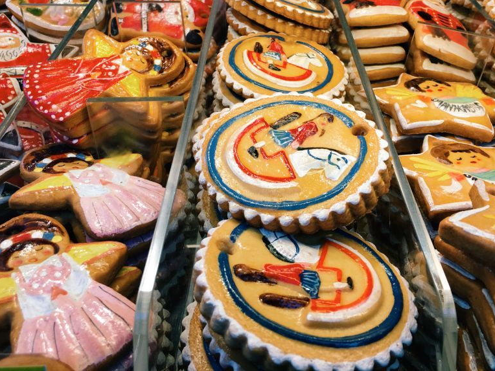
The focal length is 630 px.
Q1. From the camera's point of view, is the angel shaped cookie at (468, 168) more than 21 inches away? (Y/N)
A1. N

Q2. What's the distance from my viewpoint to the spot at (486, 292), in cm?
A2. Around 27.6 centimetres

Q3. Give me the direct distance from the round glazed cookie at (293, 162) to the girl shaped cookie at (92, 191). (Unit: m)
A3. Around 0.100 metres

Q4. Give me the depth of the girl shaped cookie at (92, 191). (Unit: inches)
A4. Around 12.2 inches

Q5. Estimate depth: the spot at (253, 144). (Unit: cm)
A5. Around 31.6 centimetres

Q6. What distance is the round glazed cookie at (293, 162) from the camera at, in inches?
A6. Around 12.0 inches

